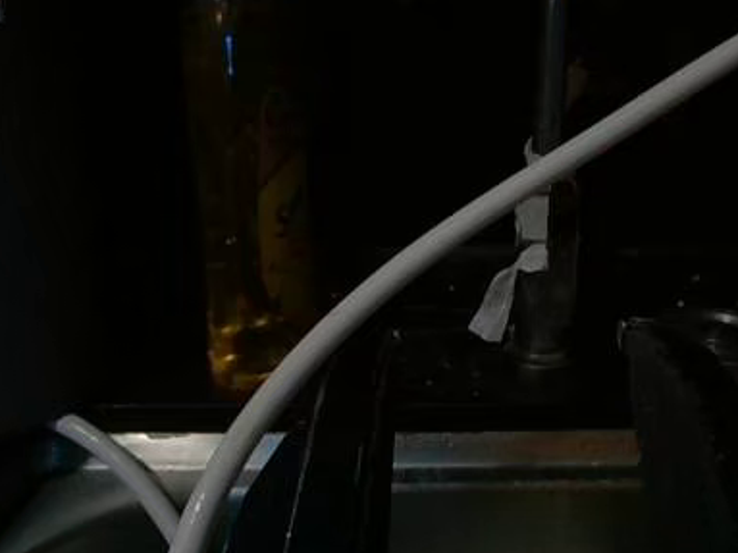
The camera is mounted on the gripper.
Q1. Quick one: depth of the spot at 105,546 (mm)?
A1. Around 382 millimeters.

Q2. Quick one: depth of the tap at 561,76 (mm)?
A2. Around 370 millimeters.

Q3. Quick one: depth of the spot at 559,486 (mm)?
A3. Around 388 millimeters.

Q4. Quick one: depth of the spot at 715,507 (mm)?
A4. Around 72 millimeters.

